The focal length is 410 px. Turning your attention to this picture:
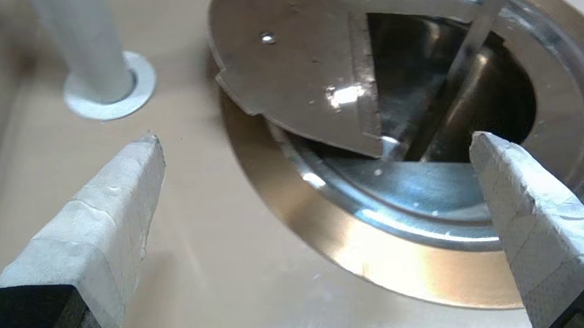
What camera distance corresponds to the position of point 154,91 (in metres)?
0.278

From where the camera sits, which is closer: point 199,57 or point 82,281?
point 82,281

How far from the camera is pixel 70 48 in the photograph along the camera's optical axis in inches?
8.94

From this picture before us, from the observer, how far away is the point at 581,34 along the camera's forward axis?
326 millimetres

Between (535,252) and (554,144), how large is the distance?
21.4 cm

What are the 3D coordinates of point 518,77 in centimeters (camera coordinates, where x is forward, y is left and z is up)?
(30.6, -16.7, 6.4)

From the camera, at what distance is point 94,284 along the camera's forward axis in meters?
0.082

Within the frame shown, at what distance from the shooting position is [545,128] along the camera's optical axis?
0.279 m

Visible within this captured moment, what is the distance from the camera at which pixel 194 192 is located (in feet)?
0.791

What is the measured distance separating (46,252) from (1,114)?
8.86 inches

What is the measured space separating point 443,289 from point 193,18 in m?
0.261

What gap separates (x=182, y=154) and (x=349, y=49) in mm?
135

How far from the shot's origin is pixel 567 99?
0.960ft

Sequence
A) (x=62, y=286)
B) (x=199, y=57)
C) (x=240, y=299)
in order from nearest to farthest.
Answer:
(x=62, y=286), (x=240, y=299), (x=199, y=57)

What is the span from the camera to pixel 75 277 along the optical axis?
7.6cm

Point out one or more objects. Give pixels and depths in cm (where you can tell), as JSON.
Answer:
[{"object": "white pole", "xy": [75, 33], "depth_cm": 22.0}, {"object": "thin hook-ended ladle", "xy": [487, 21]}, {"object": "stainless lid", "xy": [292, 67]}]

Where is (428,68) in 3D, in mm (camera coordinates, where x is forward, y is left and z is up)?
(321, -106, 74)
